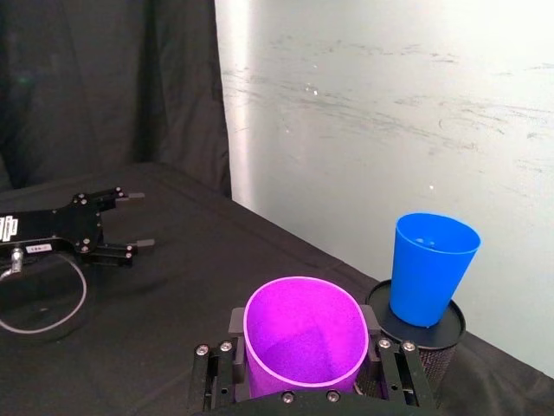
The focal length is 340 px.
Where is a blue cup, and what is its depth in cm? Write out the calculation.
Position in the image: (421, 236)
Edges: (397, 315), (446, 217)
Size in the image = √((446 - 397)² + (315 - 217)²) = 110 px
Actual size ≈ 9.5 cm
Depth = focal length × actual size / size in the image = 340 × 9.5 / 110 = 29.4 cm
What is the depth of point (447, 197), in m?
0.673
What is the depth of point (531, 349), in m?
0.651
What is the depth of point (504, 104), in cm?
55.7
